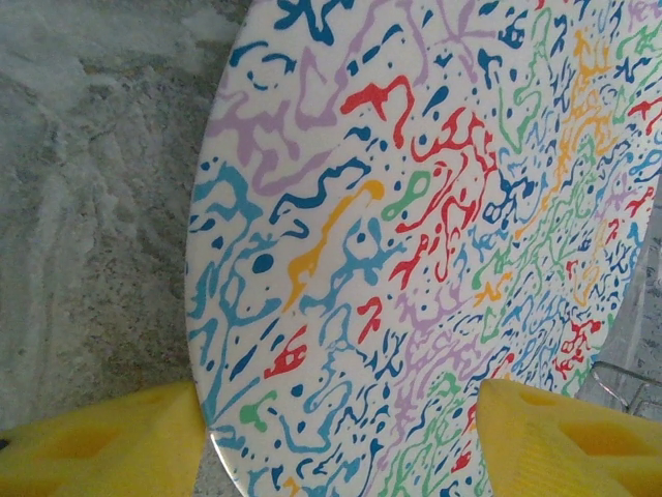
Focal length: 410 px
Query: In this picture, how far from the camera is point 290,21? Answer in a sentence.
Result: It's roughly 81 mm from the lens.
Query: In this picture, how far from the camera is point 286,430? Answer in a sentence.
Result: It's roughly 105 mm from the lens.
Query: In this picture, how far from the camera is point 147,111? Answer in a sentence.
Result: It's roughly 80 mm from the lens.
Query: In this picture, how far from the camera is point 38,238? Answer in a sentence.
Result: It's roughly 74 mm from the lens.
